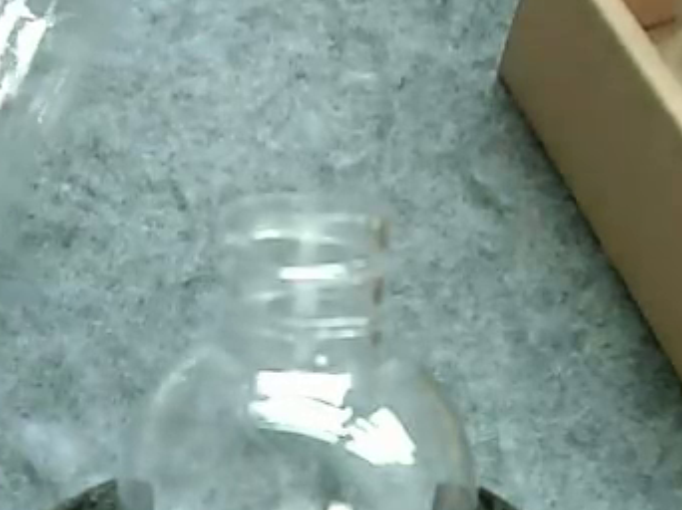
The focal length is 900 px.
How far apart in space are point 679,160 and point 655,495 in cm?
6.2

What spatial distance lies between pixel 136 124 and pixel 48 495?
0.082m

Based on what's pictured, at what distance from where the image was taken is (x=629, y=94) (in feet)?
0.556

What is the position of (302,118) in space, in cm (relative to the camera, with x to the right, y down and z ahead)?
(-0.9, -3.0, 20.2)

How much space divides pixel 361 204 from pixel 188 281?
1.62 inches

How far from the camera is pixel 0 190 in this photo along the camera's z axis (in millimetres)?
185

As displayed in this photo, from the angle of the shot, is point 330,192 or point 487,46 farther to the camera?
point 487,46

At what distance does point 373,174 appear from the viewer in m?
0.198

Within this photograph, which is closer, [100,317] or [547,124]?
[100,317]

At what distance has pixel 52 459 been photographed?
16.1 centimetres

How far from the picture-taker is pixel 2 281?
0.578 feet

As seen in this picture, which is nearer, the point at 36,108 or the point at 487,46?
the point at 36,108

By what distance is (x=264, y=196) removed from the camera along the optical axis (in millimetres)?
192

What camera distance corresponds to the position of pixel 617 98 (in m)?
0.173

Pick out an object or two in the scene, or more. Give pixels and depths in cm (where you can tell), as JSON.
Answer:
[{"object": "box wall", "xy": [617, 134], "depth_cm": 17.6}, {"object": "uncapped clear bottle", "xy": [298, 455]}]

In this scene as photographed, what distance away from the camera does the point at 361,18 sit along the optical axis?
0.713 feet

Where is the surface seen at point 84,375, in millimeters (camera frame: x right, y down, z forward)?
(-49, 23, 169)

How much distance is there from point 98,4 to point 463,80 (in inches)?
3.37
